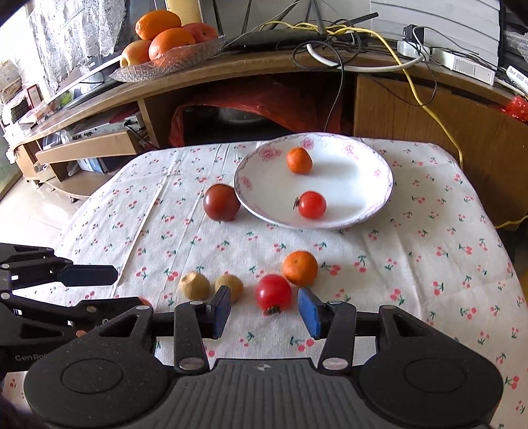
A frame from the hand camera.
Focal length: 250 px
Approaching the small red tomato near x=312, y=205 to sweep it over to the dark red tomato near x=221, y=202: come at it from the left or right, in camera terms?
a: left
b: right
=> b
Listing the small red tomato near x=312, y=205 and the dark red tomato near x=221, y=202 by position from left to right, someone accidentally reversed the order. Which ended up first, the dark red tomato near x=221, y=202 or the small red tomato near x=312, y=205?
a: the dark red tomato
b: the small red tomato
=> b
